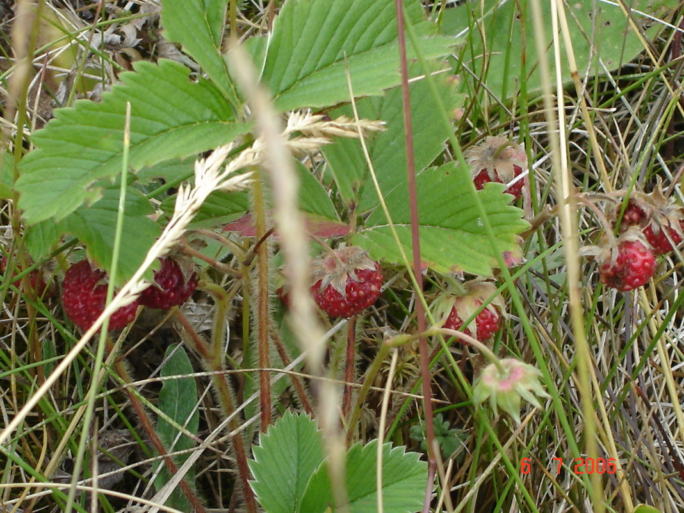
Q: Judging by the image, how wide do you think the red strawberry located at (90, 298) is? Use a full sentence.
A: The width of the red strawberry located at (90, 298) is 0.6 inches.
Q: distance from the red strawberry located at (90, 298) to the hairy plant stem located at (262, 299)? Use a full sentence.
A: The distance from the red strawberry located at (90, 298) to the hairy plant stem located at (262, 299) is 1.2 inches.
